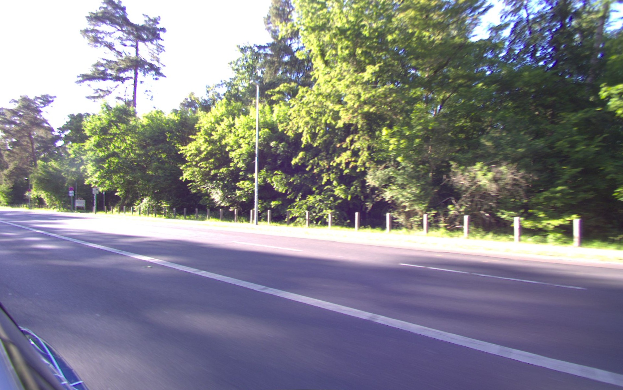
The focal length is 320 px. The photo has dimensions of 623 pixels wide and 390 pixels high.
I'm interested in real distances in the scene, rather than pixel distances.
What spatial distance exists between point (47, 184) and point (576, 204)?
215 ft

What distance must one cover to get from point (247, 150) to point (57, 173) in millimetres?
48326

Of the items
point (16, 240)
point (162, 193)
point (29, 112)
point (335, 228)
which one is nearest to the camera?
point (16, 240)

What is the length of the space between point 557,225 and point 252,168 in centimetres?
1680

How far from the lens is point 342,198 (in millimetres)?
17411

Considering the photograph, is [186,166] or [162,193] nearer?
[186,166]

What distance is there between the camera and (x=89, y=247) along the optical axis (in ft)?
34.0

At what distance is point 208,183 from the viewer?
79.9ft

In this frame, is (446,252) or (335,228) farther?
(335,228)

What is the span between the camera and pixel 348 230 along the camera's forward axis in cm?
1678

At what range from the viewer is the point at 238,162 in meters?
21.5

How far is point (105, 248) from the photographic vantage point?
32.9 ft

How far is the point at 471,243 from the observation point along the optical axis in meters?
11.1

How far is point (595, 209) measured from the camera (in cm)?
1256

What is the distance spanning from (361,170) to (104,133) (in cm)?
2714

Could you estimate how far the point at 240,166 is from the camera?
21705 mm

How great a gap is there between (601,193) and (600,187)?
258 centimetres

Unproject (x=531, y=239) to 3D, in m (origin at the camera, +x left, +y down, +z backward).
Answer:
(-8.57, 1.68, -12.36)

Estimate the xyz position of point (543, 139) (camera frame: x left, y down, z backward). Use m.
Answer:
(-10.51, -2.33, -14.36)

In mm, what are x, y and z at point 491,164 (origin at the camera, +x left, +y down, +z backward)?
(-7784, -1208, -13665)

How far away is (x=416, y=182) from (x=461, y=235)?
297 cm

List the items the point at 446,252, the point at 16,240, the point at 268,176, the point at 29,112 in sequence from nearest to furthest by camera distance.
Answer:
the point at 446,252
the point at 16,240
the point at 268,176
the point at 29,112

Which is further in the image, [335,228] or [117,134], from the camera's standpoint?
[117,134]
